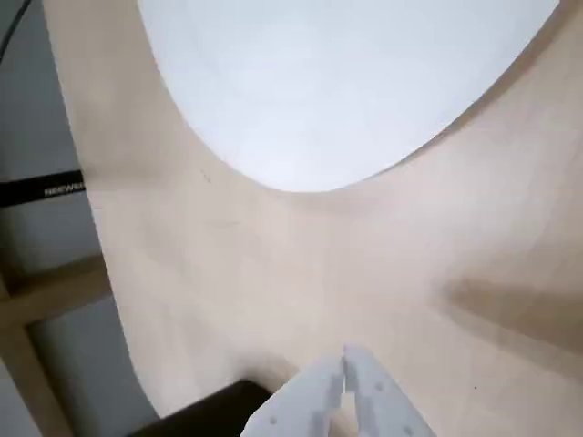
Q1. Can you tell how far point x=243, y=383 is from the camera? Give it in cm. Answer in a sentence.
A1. Relative to the camera, point x=243, y=383 sits at a depth of 22.0 centimetres.

